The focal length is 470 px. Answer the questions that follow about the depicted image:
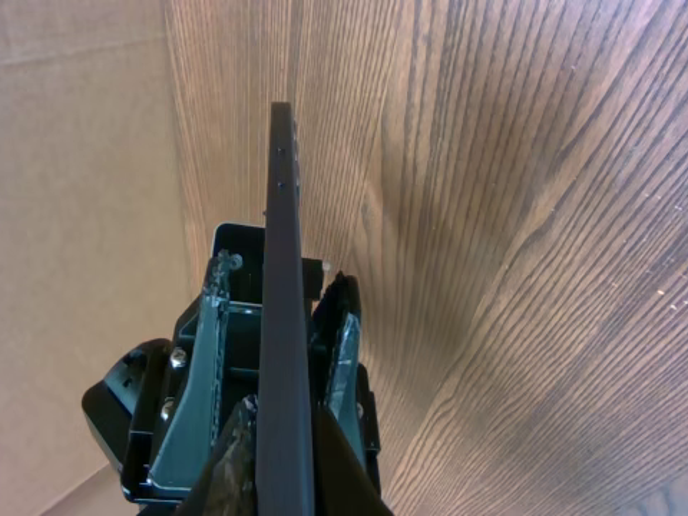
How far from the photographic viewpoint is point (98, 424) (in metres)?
0.240

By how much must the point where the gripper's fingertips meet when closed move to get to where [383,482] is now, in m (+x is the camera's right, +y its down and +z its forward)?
(0.058, 0.250, 0.502)

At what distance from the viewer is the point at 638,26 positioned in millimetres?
236

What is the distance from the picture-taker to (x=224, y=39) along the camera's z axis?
39.9 centimetres

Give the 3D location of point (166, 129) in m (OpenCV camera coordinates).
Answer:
(-0.199, -0.144, 0.504)

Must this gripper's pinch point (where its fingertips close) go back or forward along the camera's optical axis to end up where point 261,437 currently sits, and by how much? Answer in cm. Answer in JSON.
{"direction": "back", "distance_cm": 2.4}

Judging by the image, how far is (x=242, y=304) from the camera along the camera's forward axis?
217 mm

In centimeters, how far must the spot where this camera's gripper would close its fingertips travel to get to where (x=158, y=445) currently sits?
8.2

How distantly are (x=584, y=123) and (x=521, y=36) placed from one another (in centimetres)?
6.0

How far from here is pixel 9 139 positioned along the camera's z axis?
1.238ft

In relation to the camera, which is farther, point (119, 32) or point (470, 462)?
point (470, 462)

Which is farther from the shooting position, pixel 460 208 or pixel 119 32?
pixel 119 32

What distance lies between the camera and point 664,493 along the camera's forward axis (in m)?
0.353

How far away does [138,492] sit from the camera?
167 mm

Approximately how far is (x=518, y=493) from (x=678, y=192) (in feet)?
1.040

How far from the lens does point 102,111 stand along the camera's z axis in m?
0.432

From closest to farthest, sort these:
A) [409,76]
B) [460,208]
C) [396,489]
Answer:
[409,76], [460,208], [396,489]

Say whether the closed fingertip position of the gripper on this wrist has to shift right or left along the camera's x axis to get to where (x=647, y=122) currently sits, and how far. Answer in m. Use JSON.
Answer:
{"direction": "right", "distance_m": 0.164}

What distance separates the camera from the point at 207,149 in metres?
0.491

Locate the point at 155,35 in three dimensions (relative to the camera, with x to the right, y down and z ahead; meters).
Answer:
(-0.184, -0.218, 0.435)

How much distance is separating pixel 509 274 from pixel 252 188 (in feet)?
0.862

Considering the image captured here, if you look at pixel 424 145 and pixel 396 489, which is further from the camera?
pixel 396 489

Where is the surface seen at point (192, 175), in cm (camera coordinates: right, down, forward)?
(-17.9, -9.7, 53.4)

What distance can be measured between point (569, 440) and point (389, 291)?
183 mm

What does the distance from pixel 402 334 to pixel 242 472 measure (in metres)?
0.387

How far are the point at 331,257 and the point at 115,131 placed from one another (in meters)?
0.256

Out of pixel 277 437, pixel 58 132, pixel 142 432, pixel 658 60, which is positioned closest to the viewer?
pixel 277 437
